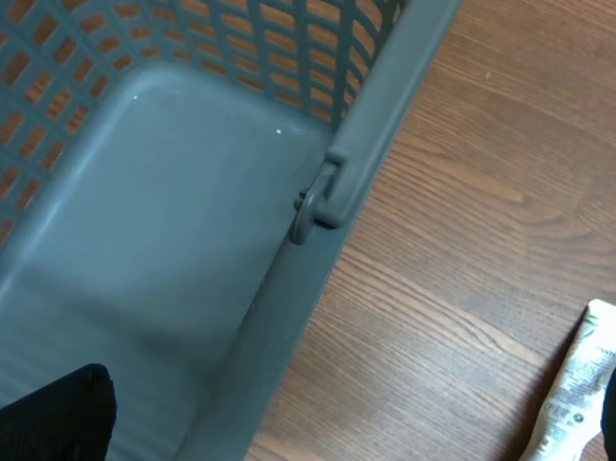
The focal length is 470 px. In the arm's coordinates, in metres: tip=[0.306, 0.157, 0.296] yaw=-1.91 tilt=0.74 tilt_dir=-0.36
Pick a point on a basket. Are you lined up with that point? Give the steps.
Basket: at (148, 112)
Where the gripper would land if it went straight down: (342, 369)
Gap right in the picture ≈ -0.179 m
Gap up in the picture ≈ 0.220 m
Picture right, in the arm's axes = (cos(yaw), sin(yaw)) = (cos(-1.91), sin(-1.91)) = (-0.333, -0.943)
Picture up, in the arm's axes = (-sin(yaw), cos(yaw)) = (0.943, -0.333)
Move = gap right · picture right + gap up · picture up = -0.179 · (-0.333, -0.943) + 0.220 · (0.943, -0.333) = (0.267, 0.096) m
Goal = tip + move = (0.306, 0.157) + (0.267, 0.096) = (0.573, 0.253) m
Length of the move = √(0.267² + 0.096²) = 0.284 m
Lined up (within 0.02 m)? 0.284 ≥ 0.02, so no
